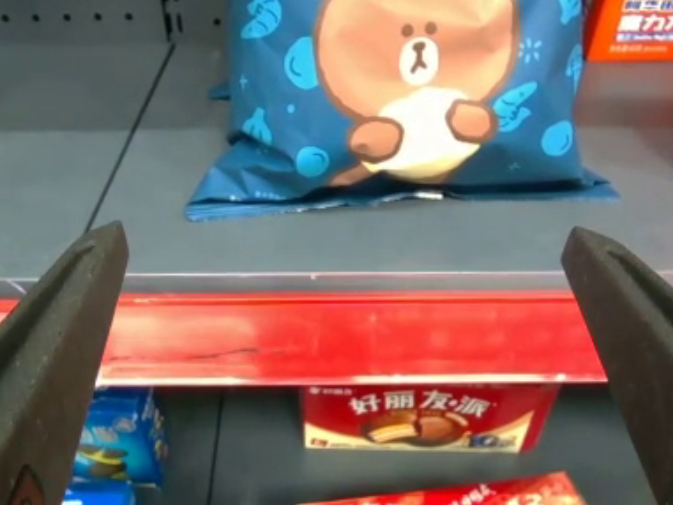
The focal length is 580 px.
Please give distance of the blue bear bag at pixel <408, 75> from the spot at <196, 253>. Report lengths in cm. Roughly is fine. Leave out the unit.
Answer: 12
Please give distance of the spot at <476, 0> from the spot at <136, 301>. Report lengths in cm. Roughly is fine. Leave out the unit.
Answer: 18
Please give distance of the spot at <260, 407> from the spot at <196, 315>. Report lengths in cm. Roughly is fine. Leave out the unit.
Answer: 38
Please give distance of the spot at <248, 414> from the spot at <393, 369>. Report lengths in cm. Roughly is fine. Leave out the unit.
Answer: 37
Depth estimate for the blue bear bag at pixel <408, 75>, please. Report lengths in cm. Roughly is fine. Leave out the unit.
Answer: 24
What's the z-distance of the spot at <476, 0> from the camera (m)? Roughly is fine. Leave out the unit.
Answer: 0.24
